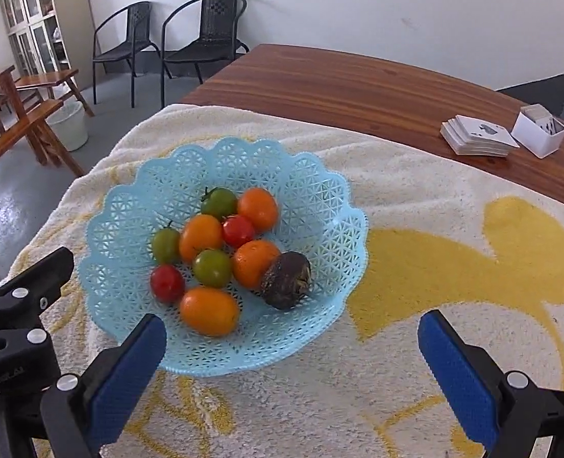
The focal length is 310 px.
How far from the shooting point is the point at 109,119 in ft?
6.525

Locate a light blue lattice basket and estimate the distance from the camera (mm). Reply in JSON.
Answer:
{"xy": [127, 215], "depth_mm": 252}

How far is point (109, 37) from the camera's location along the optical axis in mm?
2275

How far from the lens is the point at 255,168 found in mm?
290

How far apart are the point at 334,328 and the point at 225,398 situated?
9.3cm

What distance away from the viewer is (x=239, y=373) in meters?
0.197

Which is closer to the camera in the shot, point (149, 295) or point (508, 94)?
point (149, 295)

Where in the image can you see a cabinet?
(40, 6)

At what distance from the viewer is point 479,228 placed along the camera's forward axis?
0.908 feet

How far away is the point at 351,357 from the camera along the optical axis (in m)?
0.205

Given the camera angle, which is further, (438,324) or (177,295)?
(177,295)

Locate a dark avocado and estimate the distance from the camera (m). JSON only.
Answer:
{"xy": [287, 279], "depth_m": 0.203}

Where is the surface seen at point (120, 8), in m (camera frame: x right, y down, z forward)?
(-1.471, -1.955, 2.013)

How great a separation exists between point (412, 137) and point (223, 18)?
76.19 inches

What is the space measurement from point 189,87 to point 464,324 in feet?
8.061

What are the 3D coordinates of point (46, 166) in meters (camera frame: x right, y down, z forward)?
(-1.656, -0.428, 1.710)

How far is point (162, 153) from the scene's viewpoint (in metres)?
0.366

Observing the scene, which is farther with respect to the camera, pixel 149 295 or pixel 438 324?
pixel 149 295

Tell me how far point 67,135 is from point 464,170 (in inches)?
85.16

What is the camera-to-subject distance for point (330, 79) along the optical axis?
0.517 m

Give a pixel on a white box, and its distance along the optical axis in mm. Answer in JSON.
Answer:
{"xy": [540, 136], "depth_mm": 357}

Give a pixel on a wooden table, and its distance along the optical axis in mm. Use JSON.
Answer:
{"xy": [346, 93], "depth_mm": 476}
